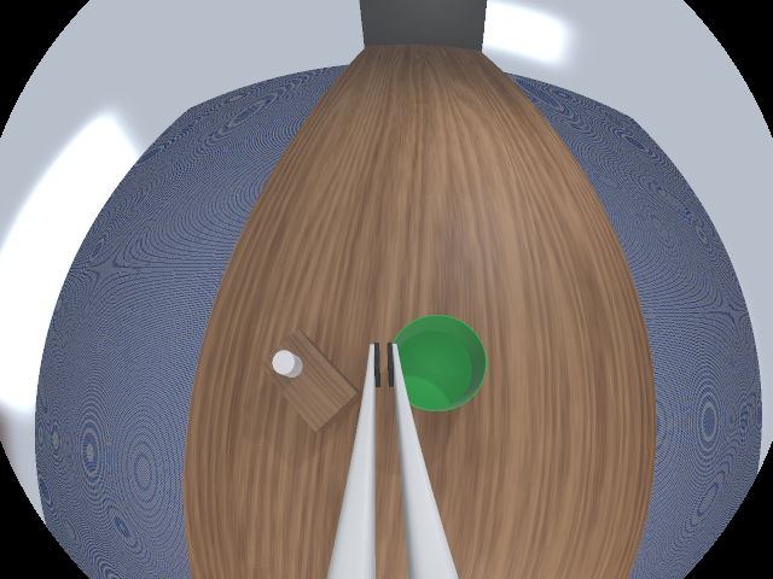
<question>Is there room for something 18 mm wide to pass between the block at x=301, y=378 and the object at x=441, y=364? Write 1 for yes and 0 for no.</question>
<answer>1</answer>
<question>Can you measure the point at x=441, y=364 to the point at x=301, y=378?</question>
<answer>135 mm</answer>
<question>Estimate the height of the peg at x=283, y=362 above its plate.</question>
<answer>20 mm</answer>
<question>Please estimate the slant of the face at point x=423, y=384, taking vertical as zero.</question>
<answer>90 deg</answer>
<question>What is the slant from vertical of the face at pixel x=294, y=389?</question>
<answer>90 deg</answer>
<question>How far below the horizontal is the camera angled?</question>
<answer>63 deg</answer>
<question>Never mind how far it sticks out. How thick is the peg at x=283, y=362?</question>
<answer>21 mm</answer>
